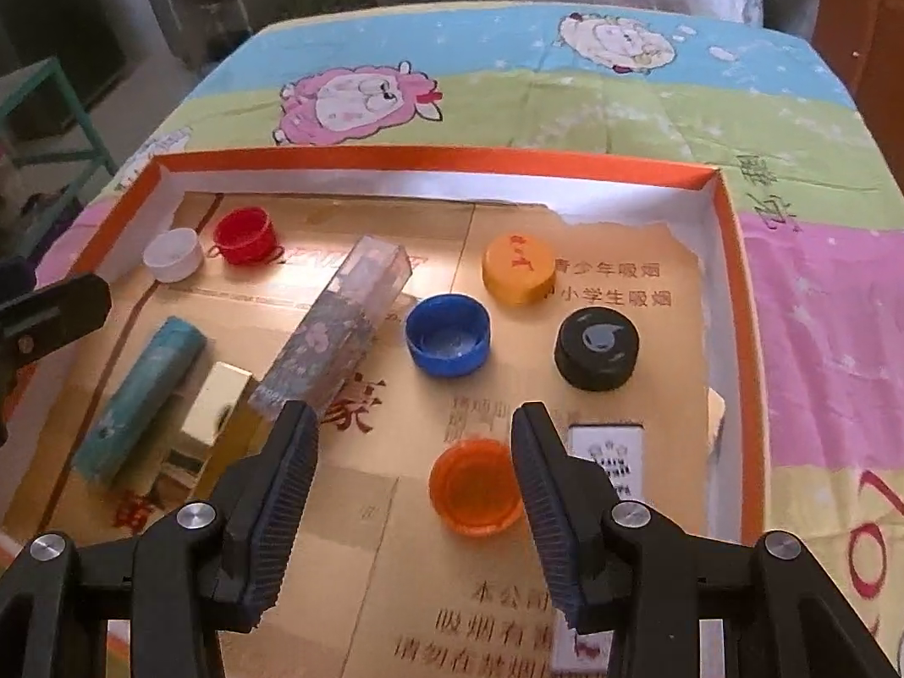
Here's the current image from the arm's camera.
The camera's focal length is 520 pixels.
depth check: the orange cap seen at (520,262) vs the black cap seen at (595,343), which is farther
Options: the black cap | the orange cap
the orange cap
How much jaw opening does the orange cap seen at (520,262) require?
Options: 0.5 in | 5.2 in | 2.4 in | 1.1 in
1.1 in
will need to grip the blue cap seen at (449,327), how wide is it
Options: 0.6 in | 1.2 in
1.2 in
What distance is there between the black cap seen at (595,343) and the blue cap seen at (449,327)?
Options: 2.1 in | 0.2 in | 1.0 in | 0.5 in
2.1 in
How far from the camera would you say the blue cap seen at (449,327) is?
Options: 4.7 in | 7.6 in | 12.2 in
7.6 in
